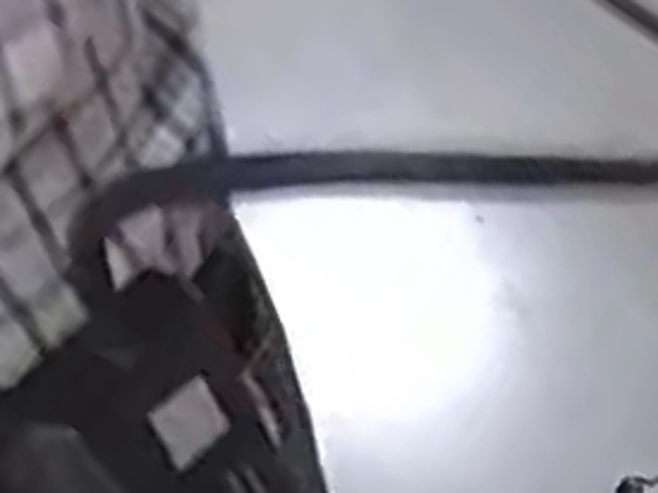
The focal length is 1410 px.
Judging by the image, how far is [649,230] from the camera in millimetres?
1368

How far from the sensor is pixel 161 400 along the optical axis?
20.8cm

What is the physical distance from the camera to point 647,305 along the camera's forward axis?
1367 millimetres

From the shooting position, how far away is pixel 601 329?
138.9 cm

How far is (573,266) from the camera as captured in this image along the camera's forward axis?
1.408 meters

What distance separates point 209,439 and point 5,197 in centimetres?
4.6

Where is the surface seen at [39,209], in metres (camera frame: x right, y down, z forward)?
(-0.042, -0.005, 0.221)

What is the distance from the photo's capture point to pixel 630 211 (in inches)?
54.57

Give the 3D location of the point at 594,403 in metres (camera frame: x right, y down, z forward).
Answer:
(0.263, 0.155, 1.383)

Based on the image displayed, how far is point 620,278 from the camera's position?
4.536ft

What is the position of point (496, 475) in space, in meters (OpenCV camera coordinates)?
(0.168, 0.230, 1.408)

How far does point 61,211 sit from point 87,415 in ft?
0.119

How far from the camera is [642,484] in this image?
1.342 m

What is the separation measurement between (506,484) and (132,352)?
48.73 inches

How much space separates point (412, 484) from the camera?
4.714 ft

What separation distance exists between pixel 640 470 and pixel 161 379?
120.6 centimetres
